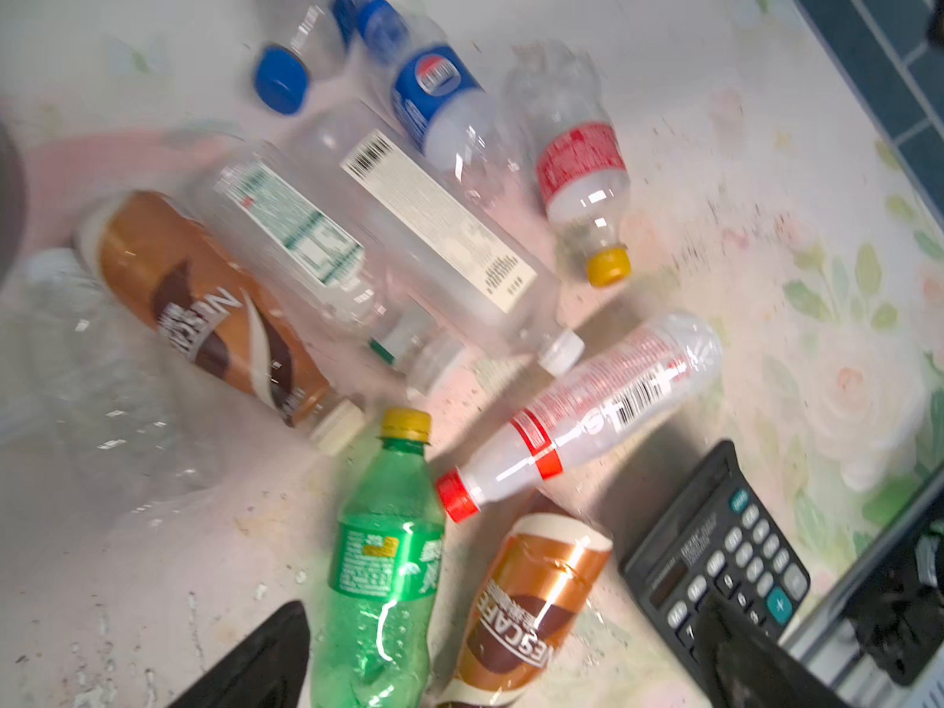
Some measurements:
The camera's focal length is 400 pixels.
1. what in-plane offset gets the end effector aligned with the green bottle at pixel x=371, y=652 in the wrist cam view
(1) left: 63 millimetres; up: 113 millimetres
(2) right: 63 millimetres; up: 113 millimetres
(3) left: 63 millimetres; down: 113 millimetres
(4) right: 63 millimetres; down: 113 millimetres
(3)
2. How far past the fingertips, in the pointing direction, is the blue label at pixel x=435, y=77?
(1) 378 millimetres
(2) 112 millimetres
(3) 252 millimetres
(4) 168 millimetres
(3)
3. How far must the end effector move forward until its tips are level with the green bottle at pixel x=371, y=652?
(1) 42 millimetres
(2) 62 millimetres
(2)
4. The blue label at pixel x=435, y=77 — left of the gripper or not?
(1) No
(2) Yes
(2)
